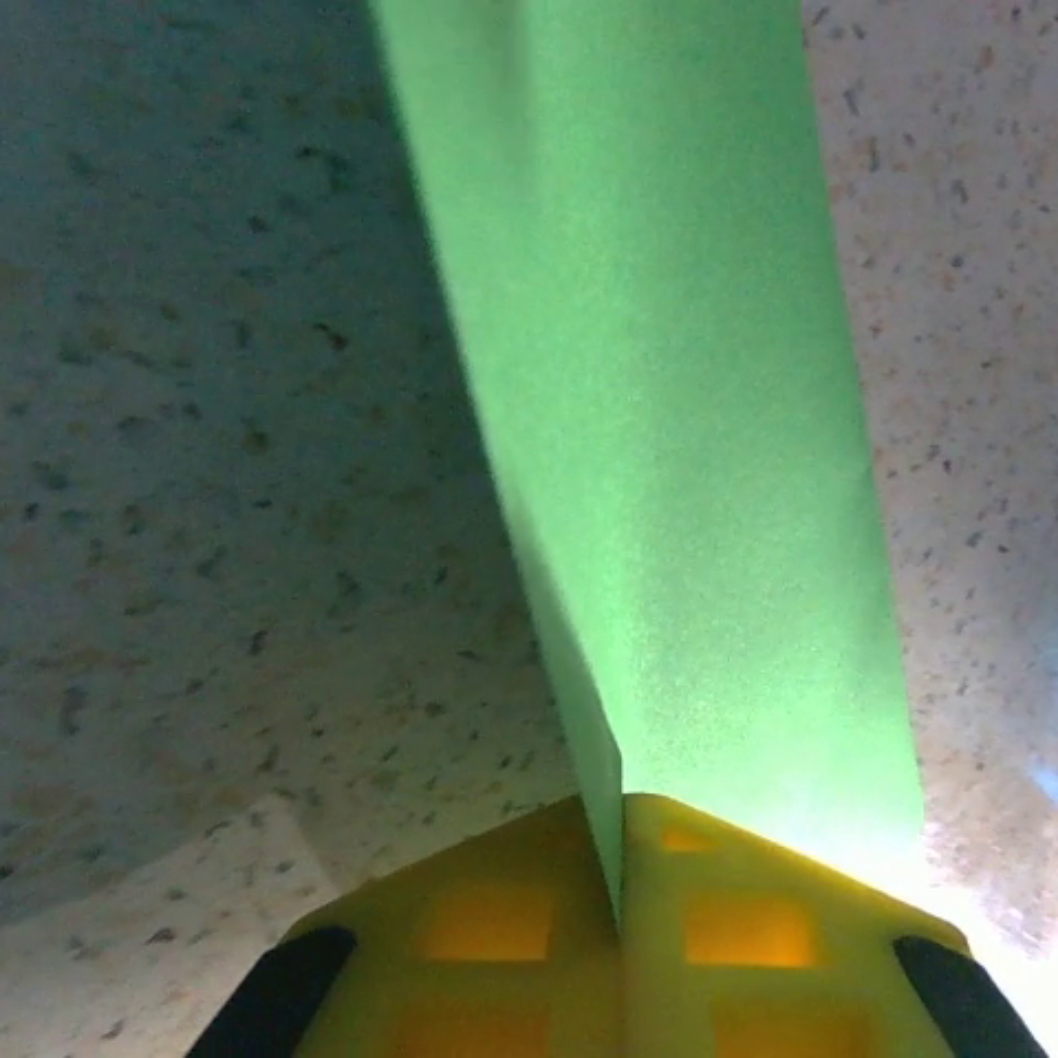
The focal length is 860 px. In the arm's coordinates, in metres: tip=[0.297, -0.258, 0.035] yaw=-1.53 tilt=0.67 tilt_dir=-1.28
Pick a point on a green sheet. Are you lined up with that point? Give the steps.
Green sheet: at (675, 441)
Spot straight below the gripper: (506, 743)
Gap right in the image ≈ 0.026 m
Gap up in the image ≈ 0.036 m
Image right, in the arm's axes = (cos(yaw), sin(yaw)) = (cos(-1.53), sin(-1.53)) = (0.041, -0.999)
Image up, in the arm's axes = (-sin(yaw), cos(yaw)) = (0.999, 0.041)
Move = gap right × image right + gap up × image up = 0.026 × (0.041, -0.999) + 0.036 × (0.999, 0.041) = (0.037, -0.024) m
New position = tip + move = (0.297, -0.258) + (0.037, -0.024) = (0.334, -0.282) m
Distance to move = √(0.037² + (-0.024)²) = 0.044 m
Lined up (within 0.02 m)? 0.044 ≥ 0.02, so no
